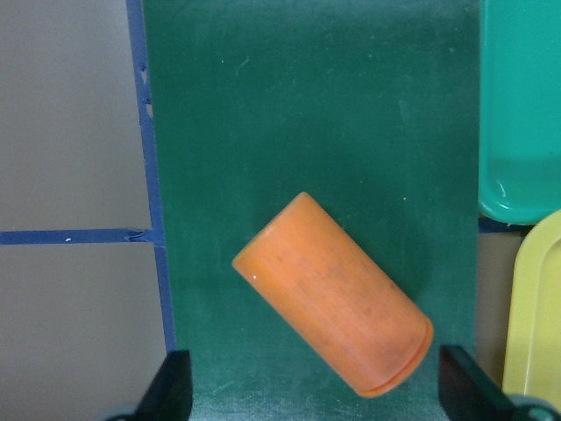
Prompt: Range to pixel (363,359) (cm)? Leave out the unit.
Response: 16.5

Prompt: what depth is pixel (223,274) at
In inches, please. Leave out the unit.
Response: 7.9

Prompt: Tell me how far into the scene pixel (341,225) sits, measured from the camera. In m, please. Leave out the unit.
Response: 0.191

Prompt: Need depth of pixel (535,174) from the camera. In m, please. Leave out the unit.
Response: 0.241

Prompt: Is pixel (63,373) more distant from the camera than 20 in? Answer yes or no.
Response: no

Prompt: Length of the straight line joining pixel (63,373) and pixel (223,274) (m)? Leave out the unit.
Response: 0.194

